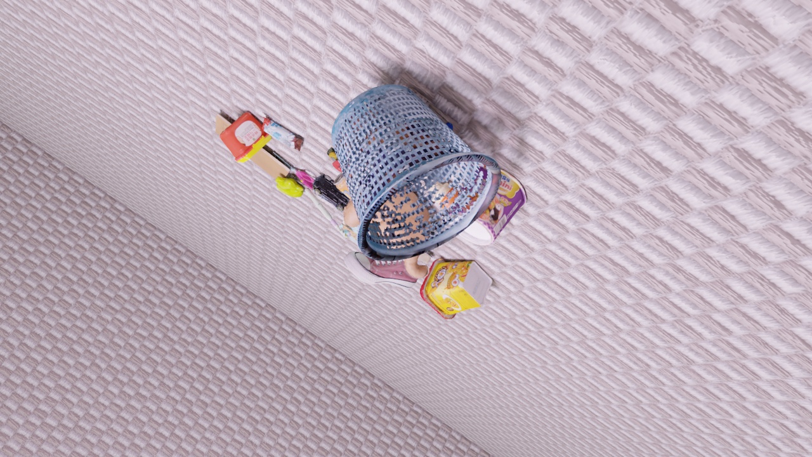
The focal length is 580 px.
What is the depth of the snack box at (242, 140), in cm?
127.8
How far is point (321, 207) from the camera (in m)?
1.365
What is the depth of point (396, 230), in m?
1.211
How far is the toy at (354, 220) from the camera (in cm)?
115.5
